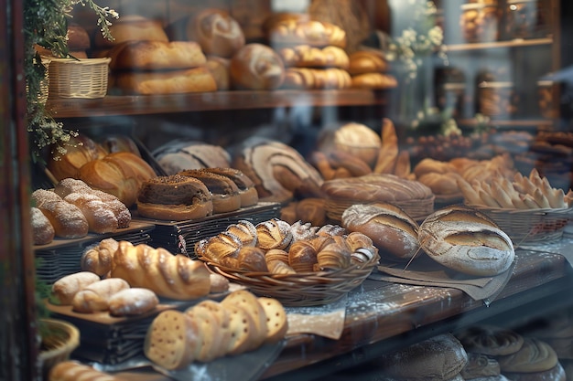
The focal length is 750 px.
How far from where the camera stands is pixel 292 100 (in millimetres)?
4125

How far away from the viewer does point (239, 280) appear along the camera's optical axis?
2.15 m

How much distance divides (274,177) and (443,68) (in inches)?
93.3

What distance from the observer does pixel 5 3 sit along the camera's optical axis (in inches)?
62.0

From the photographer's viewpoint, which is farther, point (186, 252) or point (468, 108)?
point (468, 108)

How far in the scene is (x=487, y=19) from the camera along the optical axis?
16.6 ft

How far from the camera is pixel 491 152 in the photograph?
4.21 meters

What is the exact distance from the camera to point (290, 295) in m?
2.12

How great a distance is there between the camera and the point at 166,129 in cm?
379

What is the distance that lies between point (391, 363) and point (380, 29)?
3.32m

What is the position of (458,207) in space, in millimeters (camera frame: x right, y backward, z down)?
(628, -2730, 64)

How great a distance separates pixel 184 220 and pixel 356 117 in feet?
8.51

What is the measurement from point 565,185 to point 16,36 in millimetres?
2630

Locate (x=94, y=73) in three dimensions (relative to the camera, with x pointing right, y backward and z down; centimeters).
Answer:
(-70, -274, -43)

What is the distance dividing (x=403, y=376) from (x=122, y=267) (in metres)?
1.06

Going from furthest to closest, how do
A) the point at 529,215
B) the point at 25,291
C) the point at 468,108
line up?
the point at 468,108 → the point at 529,215 → the point at 25,291

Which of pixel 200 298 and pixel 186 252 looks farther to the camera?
pixel 186 252

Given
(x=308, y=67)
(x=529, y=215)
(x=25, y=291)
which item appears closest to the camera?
(x=25, y=291)

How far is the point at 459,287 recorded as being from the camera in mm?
2465

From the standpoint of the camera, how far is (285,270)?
2143 millimetres

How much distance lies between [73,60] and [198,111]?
1.38 m

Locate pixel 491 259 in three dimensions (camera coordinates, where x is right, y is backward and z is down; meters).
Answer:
(0.69, -2.51, 0.23)

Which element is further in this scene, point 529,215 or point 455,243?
point 529,215
